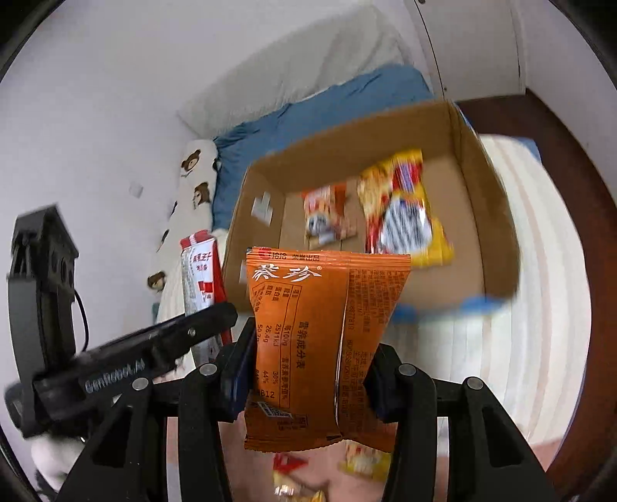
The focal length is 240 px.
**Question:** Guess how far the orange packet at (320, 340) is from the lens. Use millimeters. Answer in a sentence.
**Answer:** Looking through the camera, the orange packet at (320, 340) is about 84mm away.

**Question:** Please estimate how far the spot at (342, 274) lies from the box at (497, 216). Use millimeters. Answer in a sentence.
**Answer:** Measured point to point, the spot at (342, 274) and the box at (497, 216) are 223mm apart.

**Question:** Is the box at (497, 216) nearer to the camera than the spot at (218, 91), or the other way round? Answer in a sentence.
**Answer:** Of the spot at (218, 91) and the box at (497, 216), the lower depth value goes to the box at (497, 216).

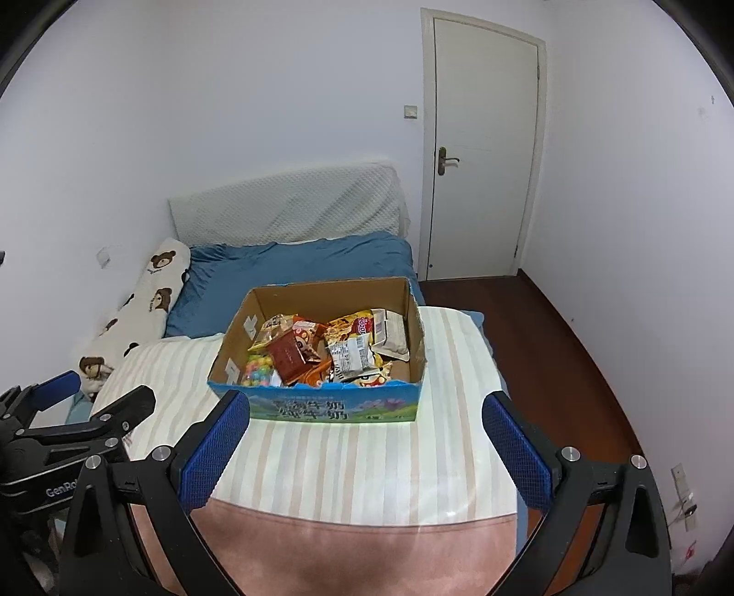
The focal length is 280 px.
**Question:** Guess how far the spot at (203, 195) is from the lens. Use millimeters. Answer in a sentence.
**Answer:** Looking through the camera, the spot at (203, 195) is about 1502mm away.

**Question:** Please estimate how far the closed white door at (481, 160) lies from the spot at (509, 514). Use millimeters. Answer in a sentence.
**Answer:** Measured point to point, the closed white door at (481, 160) and the spot at (509, 514) are 1955mm apart.

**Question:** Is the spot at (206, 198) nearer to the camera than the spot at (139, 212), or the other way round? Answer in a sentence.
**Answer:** Of the spot at (139, 212) and the spot at (206, 198), the lower depth value goes to the spot at (139, 212).

